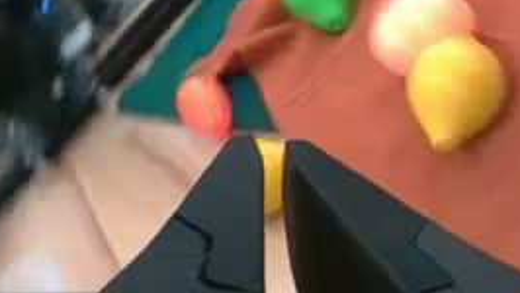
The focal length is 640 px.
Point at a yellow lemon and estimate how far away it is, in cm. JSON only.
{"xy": [456, 83], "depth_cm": 28.9}
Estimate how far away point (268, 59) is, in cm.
50.0
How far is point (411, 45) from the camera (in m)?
0.333
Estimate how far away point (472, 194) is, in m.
0.280
